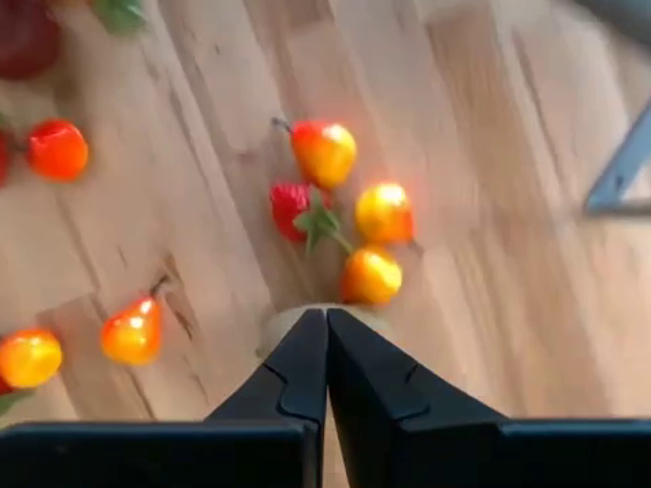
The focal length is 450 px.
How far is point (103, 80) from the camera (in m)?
0.24
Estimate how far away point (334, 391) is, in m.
0.09
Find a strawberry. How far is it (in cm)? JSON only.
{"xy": [305, 220], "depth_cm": 21.9}
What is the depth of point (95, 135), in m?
0.25
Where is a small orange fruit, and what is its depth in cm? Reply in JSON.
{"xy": [28, 355], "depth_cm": 23.1}
